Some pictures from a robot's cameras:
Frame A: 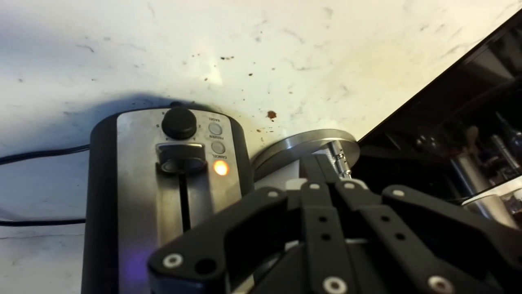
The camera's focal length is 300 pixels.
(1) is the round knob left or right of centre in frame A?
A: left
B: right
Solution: A
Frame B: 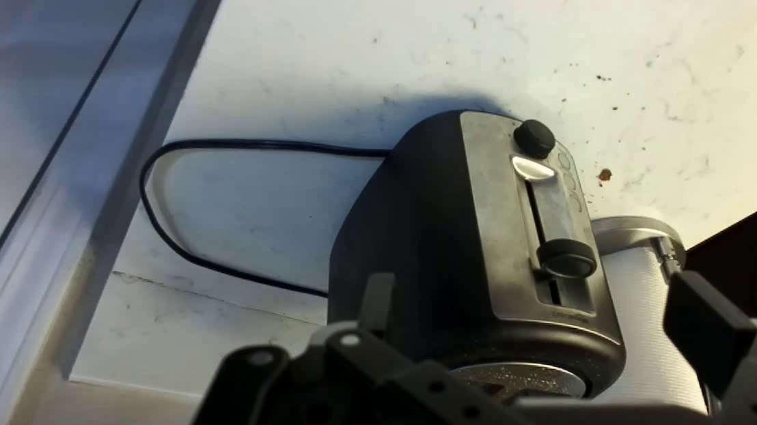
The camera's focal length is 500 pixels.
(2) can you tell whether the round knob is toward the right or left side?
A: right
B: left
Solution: A
